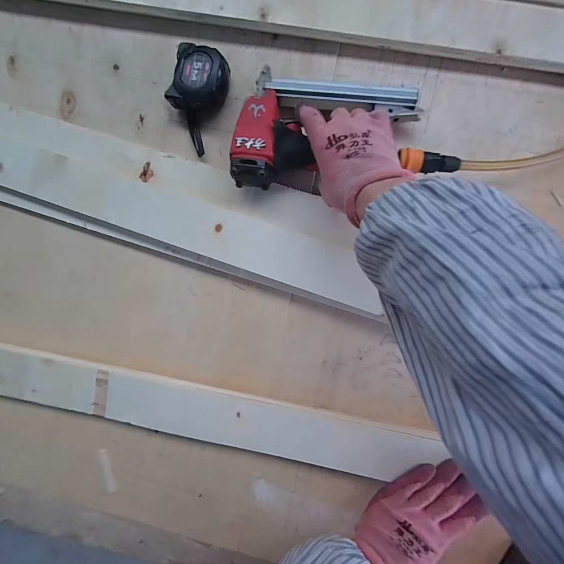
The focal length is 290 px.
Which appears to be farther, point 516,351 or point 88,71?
point 88,71

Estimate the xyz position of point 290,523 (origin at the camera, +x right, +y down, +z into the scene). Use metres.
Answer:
(0.012, 0.326, 0.392)

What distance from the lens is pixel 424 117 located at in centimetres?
35.2

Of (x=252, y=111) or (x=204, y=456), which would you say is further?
(x=204, y=456)

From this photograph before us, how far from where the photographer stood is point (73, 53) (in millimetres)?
392

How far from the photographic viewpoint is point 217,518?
405mm

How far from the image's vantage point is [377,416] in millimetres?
361

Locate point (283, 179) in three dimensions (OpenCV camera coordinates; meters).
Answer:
(0.001, -0.119, 0.336)

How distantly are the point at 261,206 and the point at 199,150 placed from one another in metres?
0.109

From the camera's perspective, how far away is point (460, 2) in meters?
0.329

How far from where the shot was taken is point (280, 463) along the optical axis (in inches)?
15.22

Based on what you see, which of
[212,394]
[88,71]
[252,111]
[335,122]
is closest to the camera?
[335,122]

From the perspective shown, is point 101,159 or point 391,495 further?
point 101,159

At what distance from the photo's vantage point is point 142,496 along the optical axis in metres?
0.424

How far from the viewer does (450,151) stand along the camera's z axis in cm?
35.8

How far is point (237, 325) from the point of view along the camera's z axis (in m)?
0.382

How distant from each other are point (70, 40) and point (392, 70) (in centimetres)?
42.6

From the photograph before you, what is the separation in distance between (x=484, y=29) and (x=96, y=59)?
483 millimetres

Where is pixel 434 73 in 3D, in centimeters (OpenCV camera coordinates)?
(18.4, -25.2, 35.0)

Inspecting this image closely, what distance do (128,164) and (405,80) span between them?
362 millimetres

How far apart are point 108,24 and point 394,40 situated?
36.7cm

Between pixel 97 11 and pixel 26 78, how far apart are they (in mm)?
135

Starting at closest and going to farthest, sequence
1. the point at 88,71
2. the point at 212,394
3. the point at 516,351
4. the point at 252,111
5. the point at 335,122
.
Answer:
the point at 516,351, the point at 335,122, the point at 252,111, the point at 212,394, the point at 88,71
